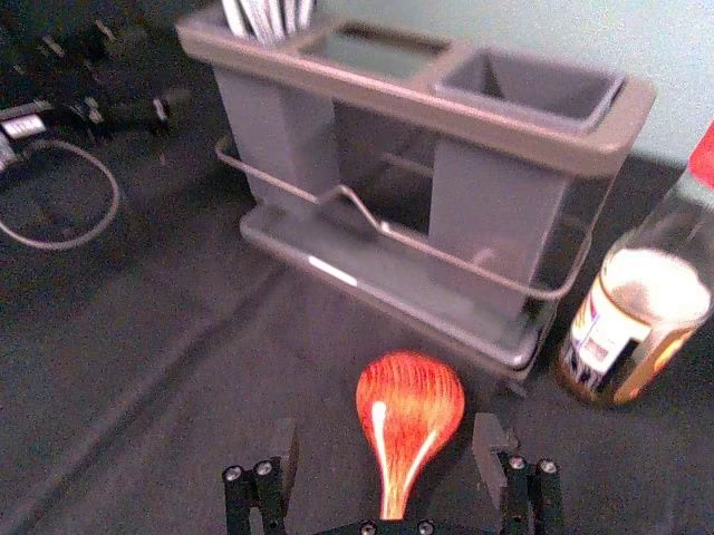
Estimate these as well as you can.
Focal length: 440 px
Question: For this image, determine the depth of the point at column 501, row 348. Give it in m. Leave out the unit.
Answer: 0.257

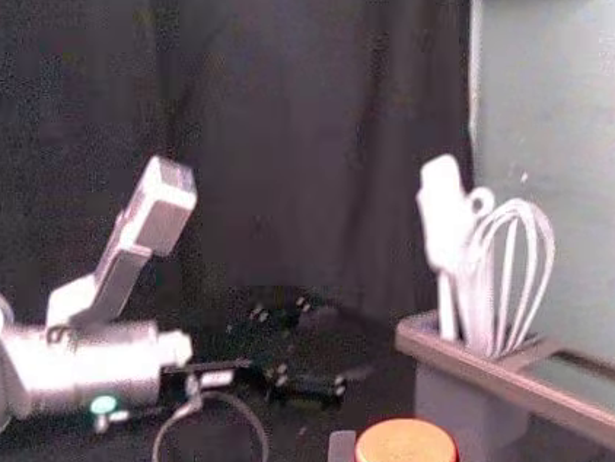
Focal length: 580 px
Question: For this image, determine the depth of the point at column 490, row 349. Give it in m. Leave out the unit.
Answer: 0.316

